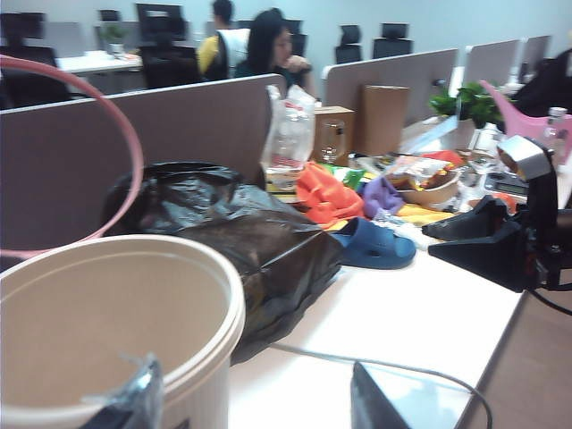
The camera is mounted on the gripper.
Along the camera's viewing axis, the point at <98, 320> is 47cm out.
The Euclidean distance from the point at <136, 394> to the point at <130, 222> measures 57cm.
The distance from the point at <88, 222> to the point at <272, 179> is 45cm.
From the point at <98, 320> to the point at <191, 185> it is 26cm.
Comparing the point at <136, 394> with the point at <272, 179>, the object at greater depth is the point at <272, 179>.
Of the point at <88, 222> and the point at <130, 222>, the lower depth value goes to the point at <130, 222>.
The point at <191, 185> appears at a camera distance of 66cm.
